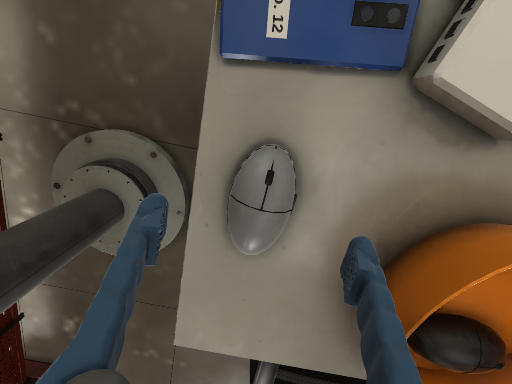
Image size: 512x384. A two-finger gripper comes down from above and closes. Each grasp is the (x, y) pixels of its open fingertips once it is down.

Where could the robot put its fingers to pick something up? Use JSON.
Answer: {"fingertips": [[218, 195], [304, 206]]}

